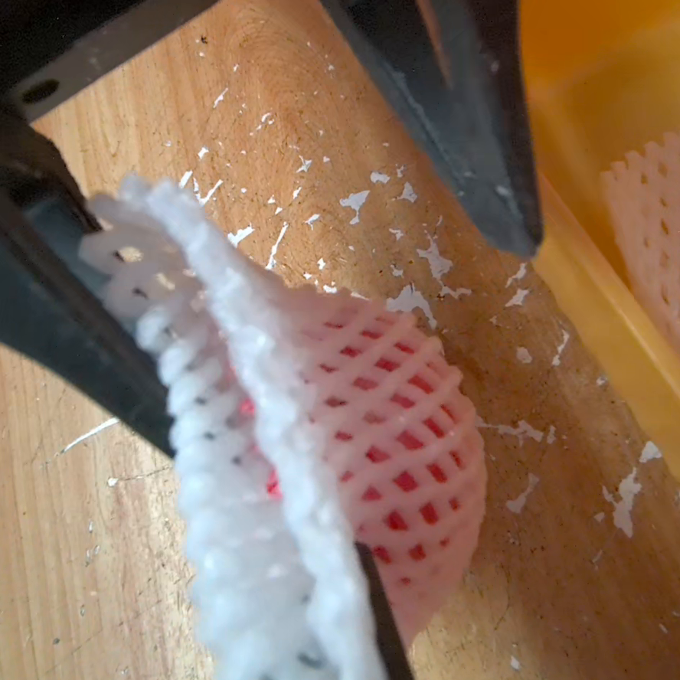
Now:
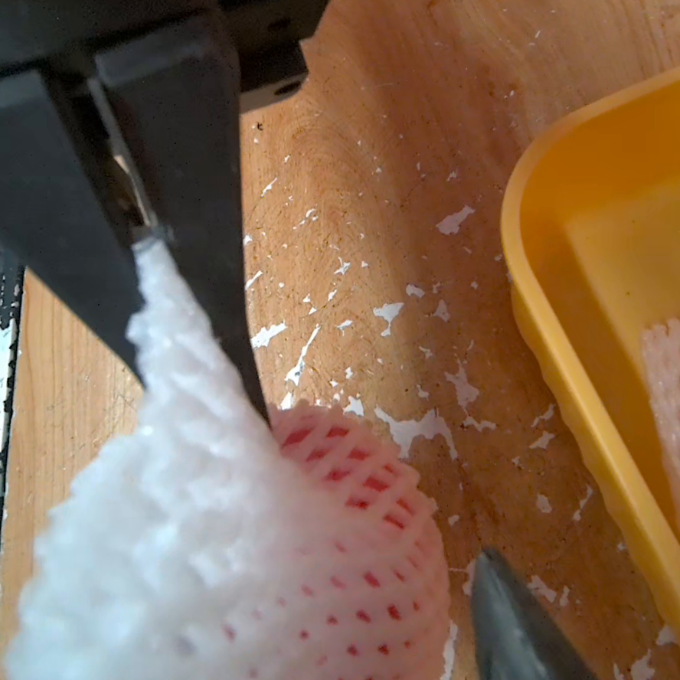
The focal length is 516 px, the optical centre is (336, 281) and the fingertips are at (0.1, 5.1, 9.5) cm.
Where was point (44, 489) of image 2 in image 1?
[20, 423]
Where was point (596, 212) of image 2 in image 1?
[549, 76]
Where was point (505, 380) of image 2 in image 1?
[475, 248]
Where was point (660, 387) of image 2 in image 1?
[625, 220]
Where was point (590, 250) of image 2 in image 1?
[550, 114]
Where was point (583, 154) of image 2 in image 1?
[533, 4]
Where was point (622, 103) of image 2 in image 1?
out of view
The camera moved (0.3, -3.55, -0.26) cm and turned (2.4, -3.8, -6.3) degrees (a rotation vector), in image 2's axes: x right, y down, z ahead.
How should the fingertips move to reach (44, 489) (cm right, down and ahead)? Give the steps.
Match in image 1: (20, 423)
Lens distortion: small
Without the rotation = (20, 423) rotated by (-2.4, 3.8, 6.3) degrees = (48, 408)
Shift in y = 408 - 489 = -81 px
Pixels from centre = 408 - 281 = 127 px
Depth = (focal length × move down - pixels from centre × move ahead) / shift = (516 × (-3.55) - 127 × (-0.26)) / (-81) = (-1831.8 - (-33.02)) / (-81) = -1798.78 / (-81) = 22.2 cm
Right of the camera ≈ -12.6 cm
Down from the camera ≈ 8.4 cm
From the fingertips = (right, down, depth) - fingertips = (-12.6, 8.4, 22.2) - (0.1, 5.1, 9.5) = (-12.7, 3.3, 12.7) cm
Would the fingertips close on that exact spot? no
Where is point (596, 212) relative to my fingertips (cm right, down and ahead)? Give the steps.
Match in image 1: (549, 76)
Lens distortion: small, but non-square pixels can throw off triangulation
Estimated depth ≈ 22.8 cm
Right of the camera ≈ 11.5 cm
Down from the camera ≈ -2.8 cm
From the fingertips = (right, down, depth) - fingertips = (11.5, -2.8, 22.8) - (0.1, 5.1, 9.5) = (11.4, -7.9, 13.3) cm
Would the fingertips close on that exact spot? no
